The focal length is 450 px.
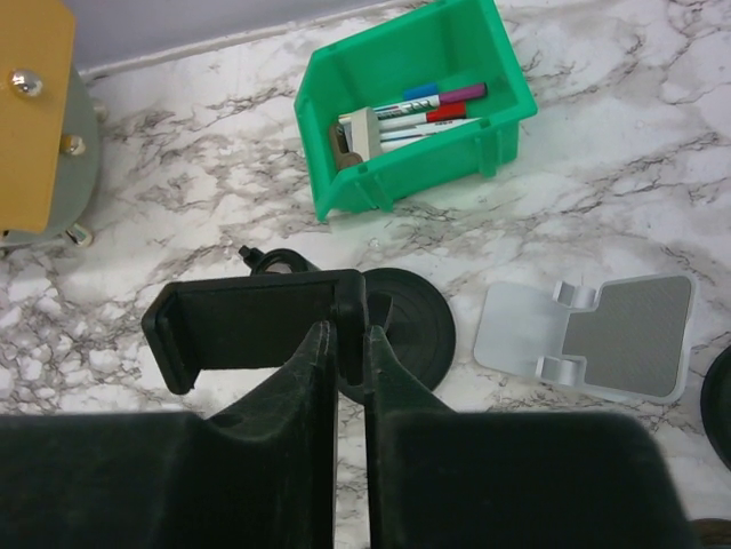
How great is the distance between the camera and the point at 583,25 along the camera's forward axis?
384 mm

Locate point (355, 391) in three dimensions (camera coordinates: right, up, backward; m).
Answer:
(-0.011, -0.091, -0.359)

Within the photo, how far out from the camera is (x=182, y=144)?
47.5 centimetres

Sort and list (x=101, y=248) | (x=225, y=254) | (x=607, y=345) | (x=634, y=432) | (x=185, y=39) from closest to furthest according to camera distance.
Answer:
(x=634, y=432) < (x=607, y=345) < (x=225, y=254) < (x=101, y=248) < (x=185, y=39)

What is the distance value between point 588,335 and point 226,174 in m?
0.36

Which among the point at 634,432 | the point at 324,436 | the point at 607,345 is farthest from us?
the point at 607,345

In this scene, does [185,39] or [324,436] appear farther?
[185,39]

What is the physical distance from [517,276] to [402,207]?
0.11m

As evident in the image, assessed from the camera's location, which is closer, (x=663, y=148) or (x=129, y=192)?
(x=663, y=148)

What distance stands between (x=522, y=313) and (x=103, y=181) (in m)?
0.46

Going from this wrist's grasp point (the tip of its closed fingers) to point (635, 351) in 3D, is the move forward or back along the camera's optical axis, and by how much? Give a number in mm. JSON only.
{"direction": "forward", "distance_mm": 80}

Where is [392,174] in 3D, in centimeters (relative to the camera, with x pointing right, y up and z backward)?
(1.7, 7.7, -33.4)

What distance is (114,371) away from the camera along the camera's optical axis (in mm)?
433

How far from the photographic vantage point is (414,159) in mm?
318

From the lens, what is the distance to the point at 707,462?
0.29m

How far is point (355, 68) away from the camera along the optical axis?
0.37m

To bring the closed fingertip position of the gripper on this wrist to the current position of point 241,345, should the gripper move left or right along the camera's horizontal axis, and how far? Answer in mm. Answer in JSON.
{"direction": "left", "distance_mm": 40}

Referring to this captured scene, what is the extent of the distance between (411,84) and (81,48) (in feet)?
1.33

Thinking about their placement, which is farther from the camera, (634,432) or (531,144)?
(531,144)

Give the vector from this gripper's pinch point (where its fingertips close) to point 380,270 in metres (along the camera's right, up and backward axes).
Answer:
(0.016, 0.025, -0.221)

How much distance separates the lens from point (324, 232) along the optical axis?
0.41 metres

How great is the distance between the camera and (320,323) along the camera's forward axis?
0.476 feet

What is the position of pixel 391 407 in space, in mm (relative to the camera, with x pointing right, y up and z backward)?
(4, -23, -80)

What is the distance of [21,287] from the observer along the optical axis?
492 millimetres

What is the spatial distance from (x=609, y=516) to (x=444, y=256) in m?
0.35

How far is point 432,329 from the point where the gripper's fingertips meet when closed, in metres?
0.20

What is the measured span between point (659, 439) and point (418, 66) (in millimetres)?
340
